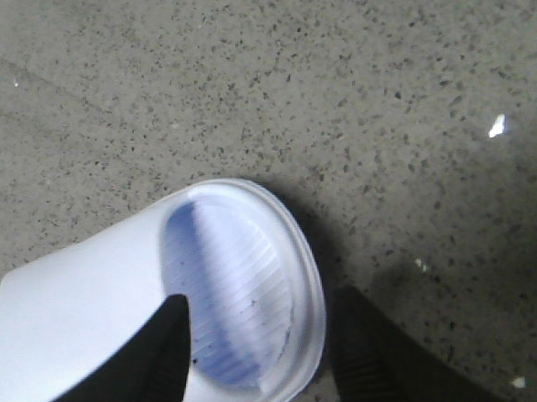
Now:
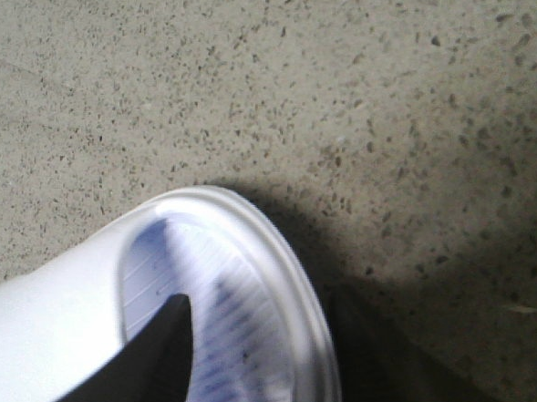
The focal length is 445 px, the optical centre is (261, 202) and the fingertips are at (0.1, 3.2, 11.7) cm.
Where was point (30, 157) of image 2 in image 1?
[68, 161]
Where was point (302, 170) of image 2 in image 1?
[294, 183]
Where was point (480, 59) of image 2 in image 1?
[426, 110]
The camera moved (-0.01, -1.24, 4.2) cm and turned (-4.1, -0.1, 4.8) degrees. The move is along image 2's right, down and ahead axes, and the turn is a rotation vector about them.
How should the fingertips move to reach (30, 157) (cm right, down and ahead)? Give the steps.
Match in image 1: (68, 161)
Lens distortion: small
With the camera's turn undone = (68, 161) rotated by (4.1, 0.1, -4.8) degrees = (63, 145)
Parallax in x = 63 - 30 = 33 px
Pixels from centre = 63 - 261 = -198 px
Depth = (focal length × move right - pixels from centre × move ahead) / parallax = (445 × (-0.01) - (-198) × 4.2) / 33 = (-4.45 - (-831.6)) / 33 = 827.15 / 33 = 25.1 cm
Right of the camera = (x - centre x) × depth / focal length = (30 - 261) × 25.1 / 445 = -13.0 cm
Down from the camera = (y - centre y) × depth / focal length = (157 - 202) × 25.1 / 445 = -2.5 cm
From the fingertips = (right, down, depth) - fingertips = (-13.0, -2.5, 25.1) - (0.1, 3.2, 11.7) = (-13.1, -5.7, 13.4) cm
Would closing now pinch that exact spot? no
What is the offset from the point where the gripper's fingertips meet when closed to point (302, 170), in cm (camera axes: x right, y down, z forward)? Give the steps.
Match in image 1: (294, 183)
Lens distortion: small
With the camera's turn undone = (294, 183) rotated by (4.1, 0.1, -4.8) degrees = (292, 148)
Parallax in y = 148 - 170 = -22 px
Pixels from centre = 148 - 202 = -54 px
Depth = (focal length × move down - pixels from centre × move ahead) / parallax = (445 × (-1.24) - (-54) × 4.2) / (-22) = (-551.8 - (-226.8)) / (-22) = -325 / (-22) = 14.8 cm
Right of the camera = (x - centre x) × depth / focal length = (302 - 261) × 14.8 / 445 = 1.4 cm
Down from the camera = (y - centre y) × depth / focal length = (170 - 202) × 14.8 / 445 = -1.1 cm
From the fingertips = (right, down, depth) - fingertips = (1.4, -1.1, 14.8) - (0.1, 3.2, 11.7) = (1.3, -4.3, 3.1) cm
Would closing now pinch that exact spot? no
